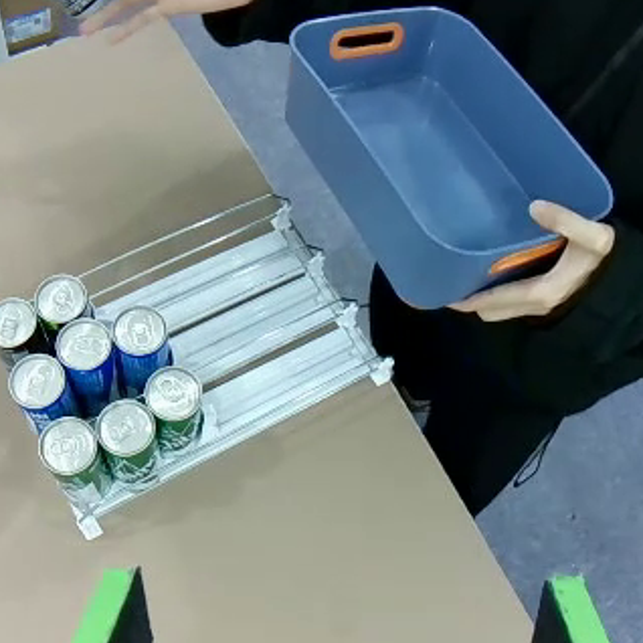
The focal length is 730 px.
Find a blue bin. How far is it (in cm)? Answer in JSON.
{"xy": [435, 146], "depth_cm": 67.6}
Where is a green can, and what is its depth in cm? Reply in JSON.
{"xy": [124, 425], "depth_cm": 61.6}
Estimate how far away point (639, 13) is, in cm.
56.1
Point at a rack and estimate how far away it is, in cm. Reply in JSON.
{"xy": [263, 330], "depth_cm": 82.3}
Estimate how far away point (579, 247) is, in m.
0.542
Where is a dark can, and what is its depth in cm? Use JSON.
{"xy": [142, 348], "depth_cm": 64.6}
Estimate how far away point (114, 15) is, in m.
0.581
